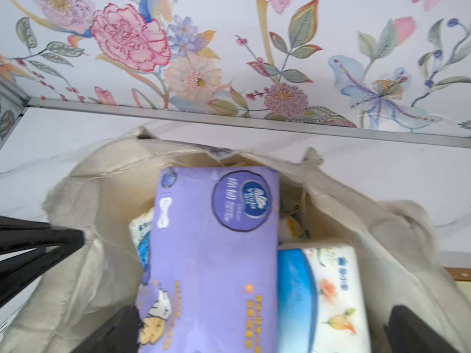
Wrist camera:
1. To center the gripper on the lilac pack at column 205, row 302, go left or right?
Left
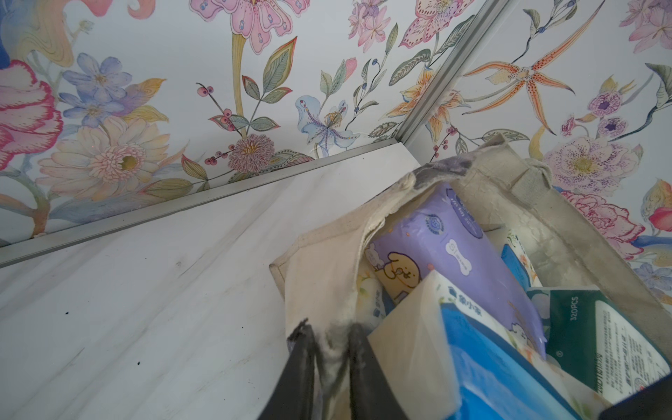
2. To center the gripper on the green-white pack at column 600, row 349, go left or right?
Right
